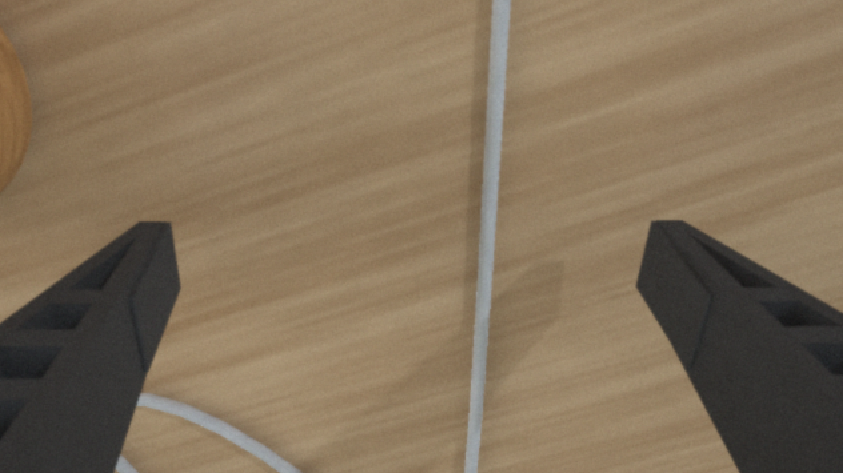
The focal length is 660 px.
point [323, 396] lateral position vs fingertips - Left 0.7 inches.
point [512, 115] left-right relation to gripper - Right.
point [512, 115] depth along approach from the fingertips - 0.6 inches.
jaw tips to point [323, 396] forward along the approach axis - 0.5 inches.
